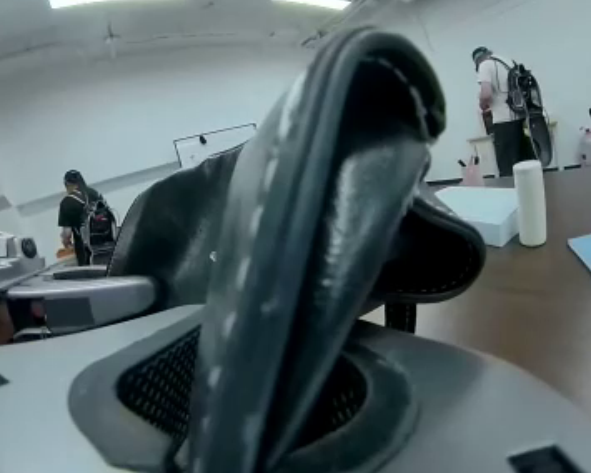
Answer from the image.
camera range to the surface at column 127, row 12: 1.75 m.
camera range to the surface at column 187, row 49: 2.76 m.
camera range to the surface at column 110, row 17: 1.68 m.
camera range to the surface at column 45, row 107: 1.88 m.
